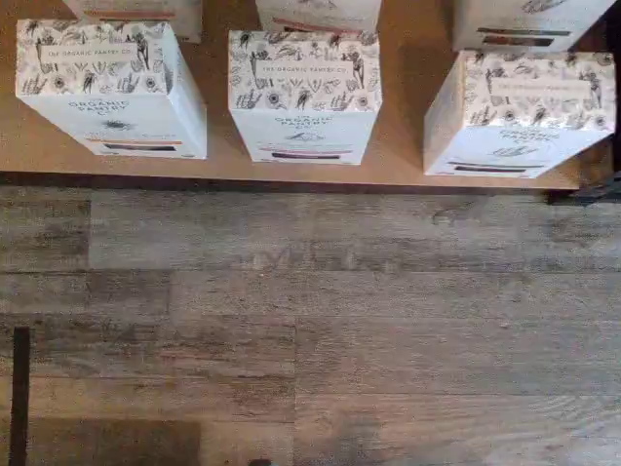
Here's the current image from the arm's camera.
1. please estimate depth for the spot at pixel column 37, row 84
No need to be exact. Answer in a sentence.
The spot at pixel column 37, row 84 sits about 47 cm away.
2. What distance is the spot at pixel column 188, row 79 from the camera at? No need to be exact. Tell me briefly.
Looks like 54 cm.
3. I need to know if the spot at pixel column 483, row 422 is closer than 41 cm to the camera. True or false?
false
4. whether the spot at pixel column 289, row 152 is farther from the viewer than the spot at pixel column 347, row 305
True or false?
false
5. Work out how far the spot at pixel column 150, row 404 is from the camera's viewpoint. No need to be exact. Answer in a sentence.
The depth is 68 cm.
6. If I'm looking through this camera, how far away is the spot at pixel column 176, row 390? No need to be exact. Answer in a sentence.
The spot at pixel column 176, row 390 sits about 68 cm away.
